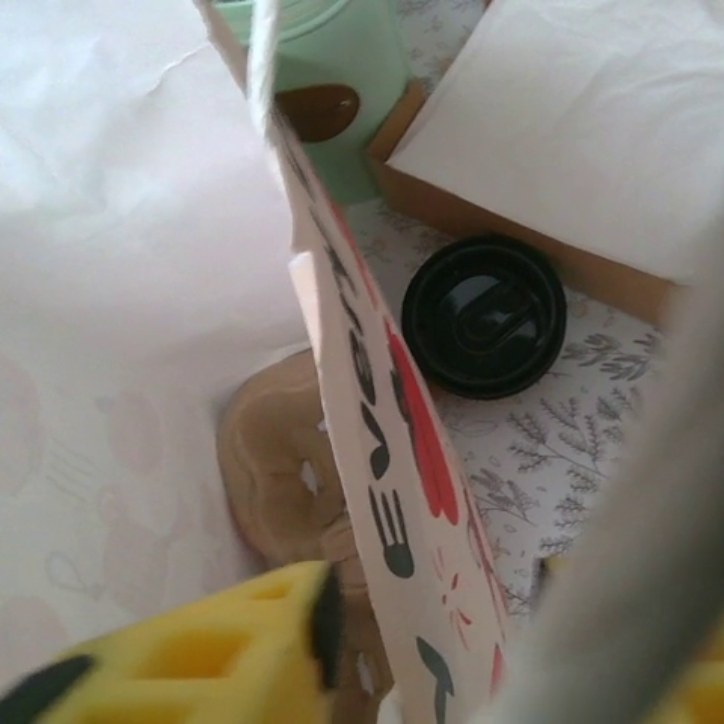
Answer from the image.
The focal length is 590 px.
Does the black lid appear on the left or right relative to the tool tip? Answer: Pretty sure it's right.
Please tell me the depth of the black lid as seen from the camera. Answer: Depth: 326 mm.
